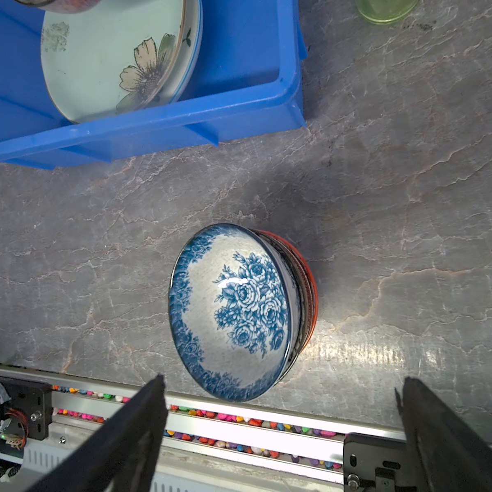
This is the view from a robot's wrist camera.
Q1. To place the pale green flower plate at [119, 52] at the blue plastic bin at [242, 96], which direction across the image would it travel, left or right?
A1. right

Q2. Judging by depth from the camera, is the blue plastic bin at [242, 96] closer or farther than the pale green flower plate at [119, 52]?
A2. closer

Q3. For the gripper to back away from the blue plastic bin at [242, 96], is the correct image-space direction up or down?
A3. down

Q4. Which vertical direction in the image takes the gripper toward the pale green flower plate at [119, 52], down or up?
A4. up

